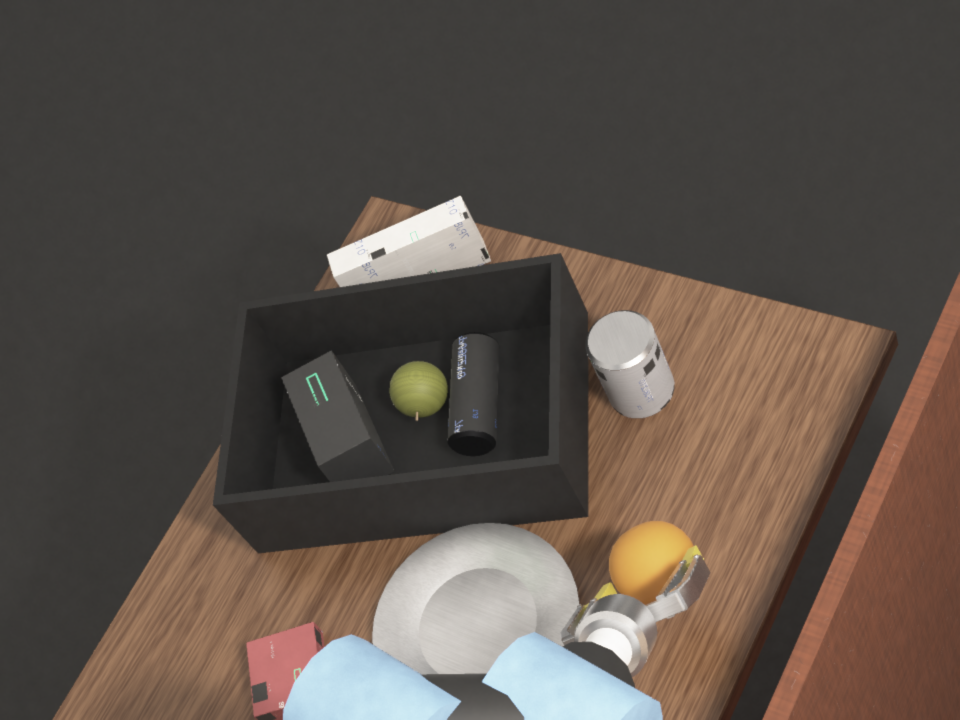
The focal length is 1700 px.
Measured in 3D, the distance from the box at pixel (x=280, y=666) to the can at pixel (x=630, y=364) is 48 cm.
In this image, the spot at (x=276, y=179) is behind the spot at (x=405, y=296) by roughly 120 cm.
The camera sees the can at pixel (x=630, y=364) at a depth of 175 cm.
The range from the camera to the box at pixel (x=280, y=666) is 178 cm.
